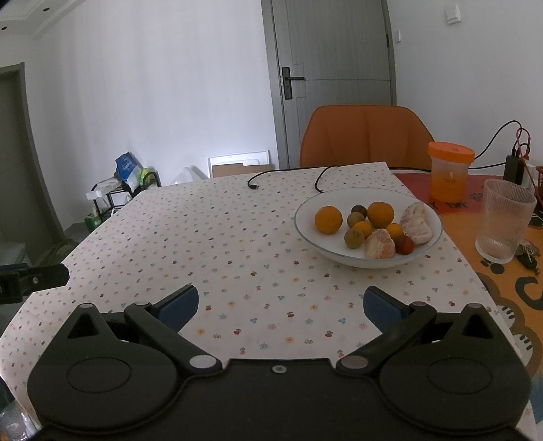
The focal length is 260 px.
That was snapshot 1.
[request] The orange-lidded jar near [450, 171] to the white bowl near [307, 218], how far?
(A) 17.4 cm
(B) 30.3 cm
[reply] B
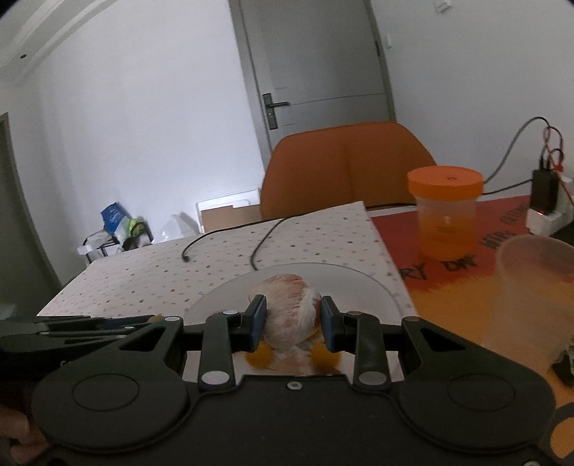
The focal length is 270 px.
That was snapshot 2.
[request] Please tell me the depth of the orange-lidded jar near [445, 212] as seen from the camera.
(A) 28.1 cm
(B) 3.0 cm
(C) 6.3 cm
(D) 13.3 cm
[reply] A
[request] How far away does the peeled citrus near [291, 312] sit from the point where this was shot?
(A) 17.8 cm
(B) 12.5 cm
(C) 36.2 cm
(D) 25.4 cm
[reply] B
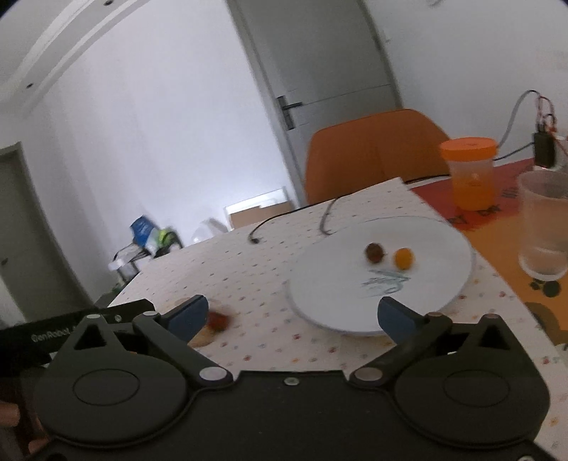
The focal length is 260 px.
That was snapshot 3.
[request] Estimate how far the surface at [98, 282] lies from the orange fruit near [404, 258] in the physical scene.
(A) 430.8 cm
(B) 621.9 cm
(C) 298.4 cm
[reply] C
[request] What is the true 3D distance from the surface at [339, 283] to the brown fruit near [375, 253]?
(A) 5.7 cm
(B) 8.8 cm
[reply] A
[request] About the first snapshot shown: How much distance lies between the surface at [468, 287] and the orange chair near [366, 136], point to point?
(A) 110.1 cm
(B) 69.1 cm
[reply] B
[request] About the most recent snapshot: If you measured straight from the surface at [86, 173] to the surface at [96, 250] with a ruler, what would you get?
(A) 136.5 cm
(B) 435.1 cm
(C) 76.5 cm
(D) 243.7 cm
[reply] C
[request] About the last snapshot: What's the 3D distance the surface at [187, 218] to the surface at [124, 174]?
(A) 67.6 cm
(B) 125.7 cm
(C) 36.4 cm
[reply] A
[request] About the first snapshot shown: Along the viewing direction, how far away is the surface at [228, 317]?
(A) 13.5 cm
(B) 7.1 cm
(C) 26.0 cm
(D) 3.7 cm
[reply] C
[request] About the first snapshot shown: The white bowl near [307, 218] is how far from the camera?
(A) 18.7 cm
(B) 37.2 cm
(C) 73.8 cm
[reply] B
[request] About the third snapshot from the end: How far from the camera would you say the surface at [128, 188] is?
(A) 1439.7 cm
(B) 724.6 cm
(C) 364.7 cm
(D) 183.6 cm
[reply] D
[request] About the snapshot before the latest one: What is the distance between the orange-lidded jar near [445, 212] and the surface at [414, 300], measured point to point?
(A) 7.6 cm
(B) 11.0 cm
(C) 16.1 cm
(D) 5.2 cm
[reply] B
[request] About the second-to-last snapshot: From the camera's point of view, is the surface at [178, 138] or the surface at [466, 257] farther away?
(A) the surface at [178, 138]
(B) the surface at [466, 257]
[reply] A
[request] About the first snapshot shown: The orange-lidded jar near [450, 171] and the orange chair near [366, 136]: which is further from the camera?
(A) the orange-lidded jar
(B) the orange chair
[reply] B
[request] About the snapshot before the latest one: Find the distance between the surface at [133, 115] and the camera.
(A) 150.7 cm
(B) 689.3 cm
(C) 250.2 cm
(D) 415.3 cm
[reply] A
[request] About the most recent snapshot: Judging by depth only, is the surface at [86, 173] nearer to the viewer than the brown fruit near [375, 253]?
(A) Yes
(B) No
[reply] B
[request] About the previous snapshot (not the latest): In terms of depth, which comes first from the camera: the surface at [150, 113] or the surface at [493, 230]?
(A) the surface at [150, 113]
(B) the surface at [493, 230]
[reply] B
